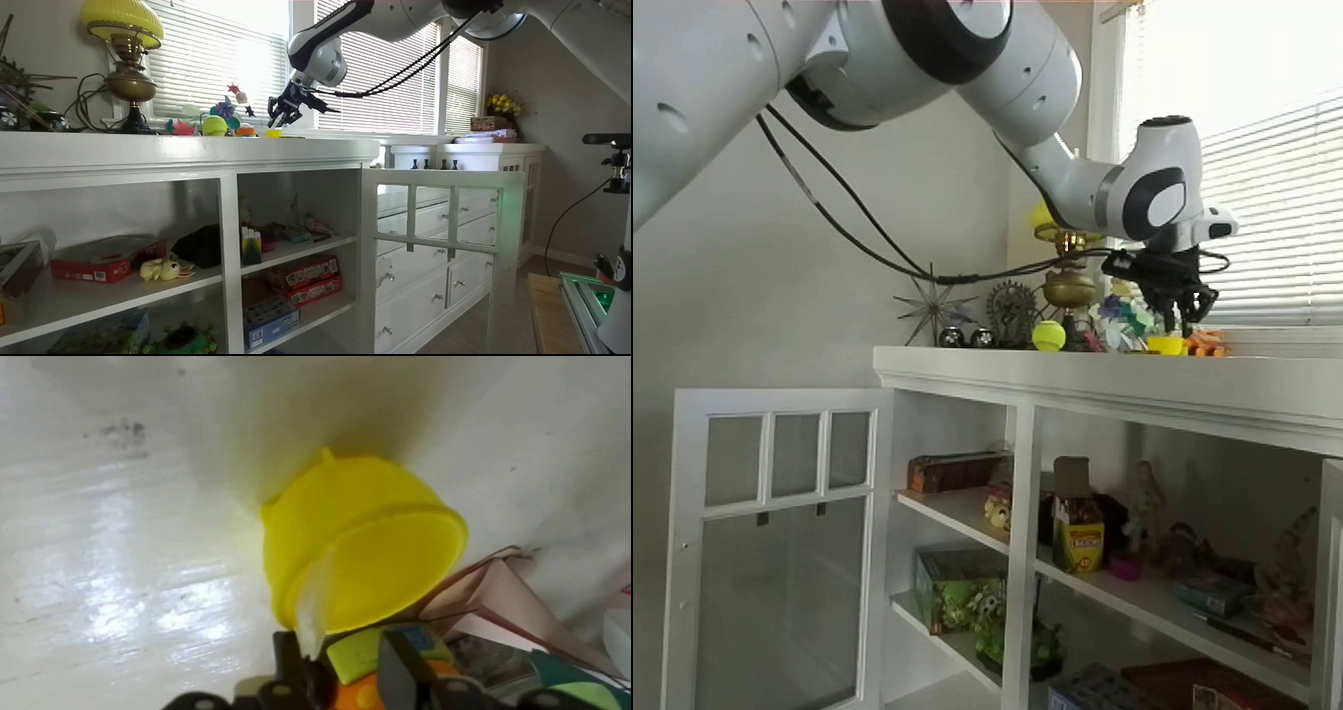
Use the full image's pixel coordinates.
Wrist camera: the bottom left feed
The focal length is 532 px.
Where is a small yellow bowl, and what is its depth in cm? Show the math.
Location: (330, 500)
Edges: (275, 617), (419, 479)
Size in the image = sqrt((419 - 275)**2 + (617 - 479)**2) = 199 px
True size ~ 5.2 cm
Distance from the camera = focal length * true size / size in the image = 532 * 5.2 / 199 = 13.9 cm
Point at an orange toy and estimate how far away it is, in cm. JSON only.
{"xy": [362, 699], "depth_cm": 24.9}
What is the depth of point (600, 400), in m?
0.169
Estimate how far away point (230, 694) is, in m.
0.291
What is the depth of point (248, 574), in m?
0.192
